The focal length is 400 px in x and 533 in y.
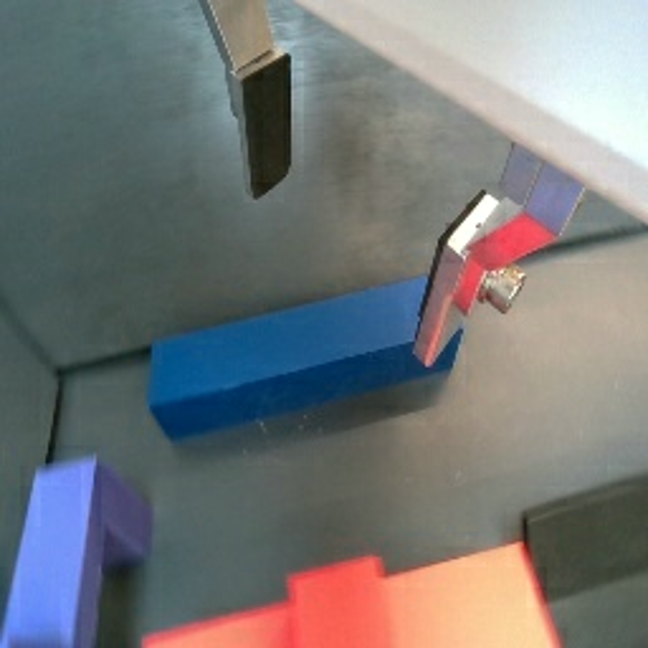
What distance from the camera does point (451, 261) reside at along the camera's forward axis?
11.4 centimetres

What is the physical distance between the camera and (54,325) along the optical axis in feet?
0.947

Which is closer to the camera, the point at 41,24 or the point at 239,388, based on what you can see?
the point at 239,388

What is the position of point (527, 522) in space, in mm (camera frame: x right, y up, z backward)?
(105, -73, -196)

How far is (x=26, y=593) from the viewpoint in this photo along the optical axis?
0.167 metres

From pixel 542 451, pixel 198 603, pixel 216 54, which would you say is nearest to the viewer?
pixel 198 603

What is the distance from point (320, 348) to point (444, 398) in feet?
0.298

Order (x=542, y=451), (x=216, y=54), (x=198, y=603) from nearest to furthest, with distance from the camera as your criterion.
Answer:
(x=198, y=603), (x=542, y=451), (x=216, y=54)

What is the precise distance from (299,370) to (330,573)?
0.397ft

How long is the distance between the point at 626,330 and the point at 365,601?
0.268m

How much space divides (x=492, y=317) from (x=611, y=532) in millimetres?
129

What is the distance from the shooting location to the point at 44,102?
0.887 ft

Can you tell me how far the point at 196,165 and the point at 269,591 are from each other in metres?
0.217

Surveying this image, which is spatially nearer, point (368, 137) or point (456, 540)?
point (456, 540)

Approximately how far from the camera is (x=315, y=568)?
22.7 cm

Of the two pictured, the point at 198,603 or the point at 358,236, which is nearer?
the point at 198,603

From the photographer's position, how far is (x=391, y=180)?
297 mm

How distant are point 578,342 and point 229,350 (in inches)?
9.67

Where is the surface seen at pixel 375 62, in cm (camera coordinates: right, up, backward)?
(4.3, 14.4, -28.6)

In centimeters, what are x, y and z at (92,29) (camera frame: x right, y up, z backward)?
(-15.4, 15.4, -27.0)

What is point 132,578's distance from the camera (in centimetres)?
23.0

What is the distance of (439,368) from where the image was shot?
27.6 cm

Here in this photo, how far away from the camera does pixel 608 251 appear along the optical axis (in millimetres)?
318
